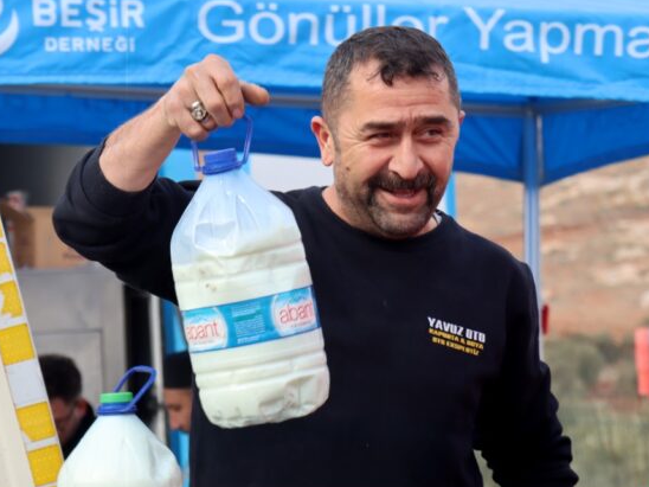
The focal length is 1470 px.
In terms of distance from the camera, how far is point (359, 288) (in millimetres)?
3152

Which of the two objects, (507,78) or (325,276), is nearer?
(325,276)

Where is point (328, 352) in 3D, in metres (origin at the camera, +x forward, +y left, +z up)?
(3.07, -0.01, -0.23)

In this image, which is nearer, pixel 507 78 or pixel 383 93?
pixel 383 93

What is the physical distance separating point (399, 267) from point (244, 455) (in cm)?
54

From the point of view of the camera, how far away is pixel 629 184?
34.9 metres

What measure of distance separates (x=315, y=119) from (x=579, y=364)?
24.5 meters

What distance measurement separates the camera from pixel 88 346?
7.62m

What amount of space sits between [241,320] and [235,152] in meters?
0.36

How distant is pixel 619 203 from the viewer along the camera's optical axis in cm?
3436

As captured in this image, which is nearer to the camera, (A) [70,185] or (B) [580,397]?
(A) [70,185]

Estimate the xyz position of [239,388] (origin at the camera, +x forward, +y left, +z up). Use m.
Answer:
(2.69, 0.16, -0.26)

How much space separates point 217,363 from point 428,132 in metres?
0.80

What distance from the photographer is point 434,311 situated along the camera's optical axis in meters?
3.18

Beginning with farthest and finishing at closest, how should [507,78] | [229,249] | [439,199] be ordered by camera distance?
[507,78] → [439,199] → [229,249]

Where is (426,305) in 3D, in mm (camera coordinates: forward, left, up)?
(3183, -222, -134)

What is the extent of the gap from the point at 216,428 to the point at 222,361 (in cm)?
48

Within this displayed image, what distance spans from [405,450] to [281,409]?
1.25ft

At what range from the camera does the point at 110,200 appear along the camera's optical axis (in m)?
2.99

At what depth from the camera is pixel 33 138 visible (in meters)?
6.40

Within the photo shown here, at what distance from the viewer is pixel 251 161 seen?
7.16m

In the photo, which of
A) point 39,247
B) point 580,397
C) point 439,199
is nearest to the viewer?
point 439,199

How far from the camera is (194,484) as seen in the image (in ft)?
10.3
